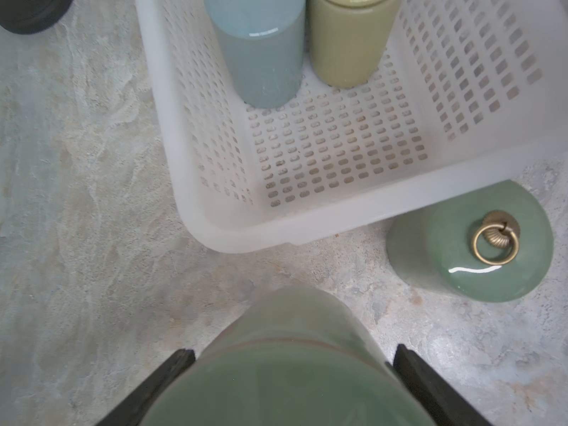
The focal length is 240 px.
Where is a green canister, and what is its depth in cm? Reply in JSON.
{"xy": [350, 24], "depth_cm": 19.0}
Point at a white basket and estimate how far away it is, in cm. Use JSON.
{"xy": [480, 96], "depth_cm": 19.2}
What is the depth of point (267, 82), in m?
0.224
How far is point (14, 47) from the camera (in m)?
0.296
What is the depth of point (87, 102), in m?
0.279
